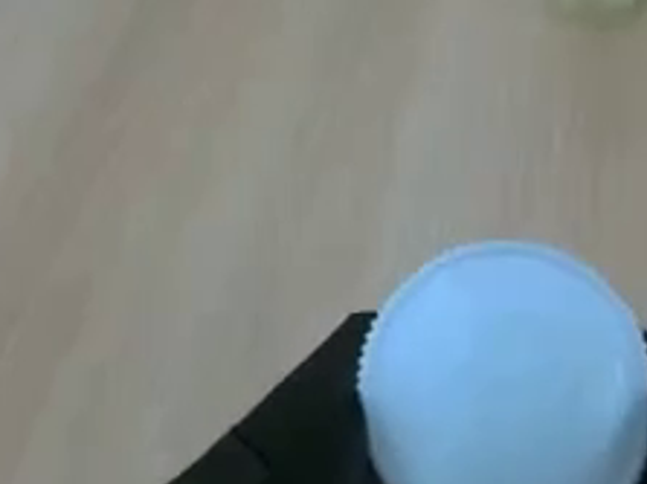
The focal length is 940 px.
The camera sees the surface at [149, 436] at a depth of 0.180 metres.
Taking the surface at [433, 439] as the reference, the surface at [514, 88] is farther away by 0.102 metres.
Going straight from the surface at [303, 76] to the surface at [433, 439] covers 0.127 metres.
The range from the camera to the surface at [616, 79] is 0.178 metres.
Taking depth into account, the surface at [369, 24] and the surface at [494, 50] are 0.027 metres apart.
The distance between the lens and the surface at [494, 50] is 0.187 metres.
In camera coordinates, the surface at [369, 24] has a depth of 0.196 metres.
